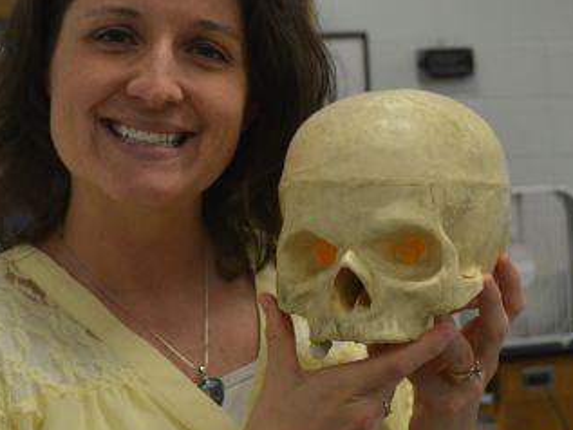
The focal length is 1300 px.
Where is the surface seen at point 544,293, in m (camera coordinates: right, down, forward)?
(0.91, 0.28, 4.66)

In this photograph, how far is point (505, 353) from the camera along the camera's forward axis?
14.3 feet

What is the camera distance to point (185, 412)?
48.4 inches

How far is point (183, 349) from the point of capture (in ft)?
4.38

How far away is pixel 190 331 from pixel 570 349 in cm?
328

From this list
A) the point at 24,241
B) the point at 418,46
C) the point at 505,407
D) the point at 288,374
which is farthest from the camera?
the point at 418,46

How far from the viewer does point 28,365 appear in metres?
1.22

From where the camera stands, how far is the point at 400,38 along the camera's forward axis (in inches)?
203

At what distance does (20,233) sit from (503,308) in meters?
0.53

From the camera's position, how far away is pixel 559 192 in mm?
4767

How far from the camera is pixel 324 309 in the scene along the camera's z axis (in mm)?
1234

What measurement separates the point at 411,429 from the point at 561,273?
11.4 feet

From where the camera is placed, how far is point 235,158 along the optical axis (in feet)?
4.86

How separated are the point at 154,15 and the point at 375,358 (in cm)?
40

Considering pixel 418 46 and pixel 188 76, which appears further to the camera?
pixel 418 46

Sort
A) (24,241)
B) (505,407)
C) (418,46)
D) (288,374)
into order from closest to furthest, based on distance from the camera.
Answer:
(288,374) → (24,241) → (505,407) → (418,46)

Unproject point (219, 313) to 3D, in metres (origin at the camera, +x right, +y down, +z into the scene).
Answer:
(-0.07, 0.11, 1.39)

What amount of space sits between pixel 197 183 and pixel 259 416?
251 mm

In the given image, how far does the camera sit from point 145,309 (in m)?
1.35

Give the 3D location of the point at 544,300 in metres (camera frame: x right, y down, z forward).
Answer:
(0.91, 0.30, 4.65)

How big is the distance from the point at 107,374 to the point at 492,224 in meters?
0.40

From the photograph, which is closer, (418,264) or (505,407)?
(418,264)

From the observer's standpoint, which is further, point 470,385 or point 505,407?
point 505,407
